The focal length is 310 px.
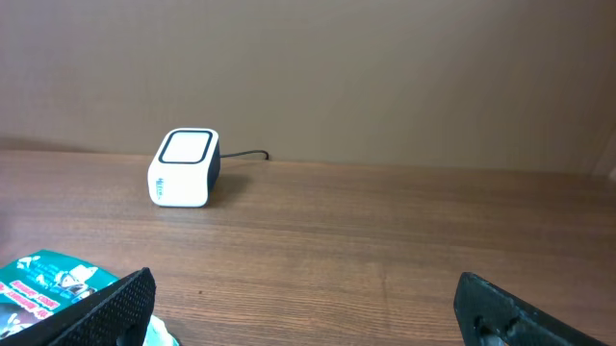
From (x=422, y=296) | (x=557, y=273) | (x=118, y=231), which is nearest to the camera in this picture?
(x=422, y=296)

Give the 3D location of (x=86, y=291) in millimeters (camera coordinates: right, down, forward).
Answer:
(-211, 116, 298)

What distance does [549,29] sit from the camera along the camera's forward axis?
0.501m

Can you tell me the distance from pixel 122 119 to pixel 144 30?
0.621 feet

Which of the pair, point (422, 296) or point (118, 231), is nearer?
point (422, 296)

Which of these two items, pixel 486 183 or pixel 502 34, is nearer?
pixel 502 34

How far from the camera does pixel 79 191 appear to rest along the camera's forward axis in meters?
0.512

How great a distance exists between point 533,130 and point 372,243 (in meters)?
0.417

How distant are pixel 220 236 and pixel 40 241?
0.745ft

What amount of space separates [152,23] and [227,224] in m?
0.386

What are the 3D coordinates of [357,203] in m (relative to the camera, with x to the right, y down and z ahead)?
(0.083, 0.050, 0.494)

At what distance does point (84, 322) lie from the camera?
0.066m

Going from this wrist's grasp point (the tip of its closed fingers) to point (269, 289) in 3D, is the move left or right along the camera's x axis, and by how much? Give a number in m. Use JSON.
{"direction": "left", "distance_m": 0.037}

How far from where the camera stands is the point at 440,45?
0.525 m

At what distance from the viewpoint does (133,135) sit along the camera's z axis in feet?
2.127

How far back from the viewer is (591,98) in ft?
1.783

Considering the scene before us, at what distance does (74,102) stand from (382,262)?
0.663 m

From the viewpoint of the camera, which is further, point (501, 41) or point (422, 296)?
point (501, 41)

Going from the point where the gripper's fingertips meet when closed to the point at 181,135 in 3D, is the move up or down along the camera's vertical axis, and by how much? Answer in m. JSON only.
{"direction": "up", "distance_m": 0.096}

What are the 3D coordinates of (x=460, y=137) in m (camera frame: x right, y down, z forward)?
(0.297, -0.065, 0.595)

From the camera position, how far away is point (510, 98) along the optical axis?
0.554m

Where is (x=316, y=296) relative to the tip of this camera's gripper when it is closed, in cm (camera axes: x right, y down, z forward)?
(1.2, 9.4, 22.7)

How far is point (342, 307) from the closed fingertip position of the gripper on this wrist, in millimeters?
241

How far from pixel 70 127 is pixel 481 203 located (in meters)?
0.806

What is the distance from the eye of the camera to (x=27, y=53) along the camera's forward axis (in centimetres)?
58.6

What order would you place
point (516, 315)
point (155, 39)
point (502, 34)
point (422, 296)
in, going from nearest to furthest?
1. point (516, 315)
2. point (422, 296)
3. point (502, 34)
4. point (155, 39)

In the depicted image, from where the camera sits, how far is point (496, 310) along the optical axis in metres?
0.075
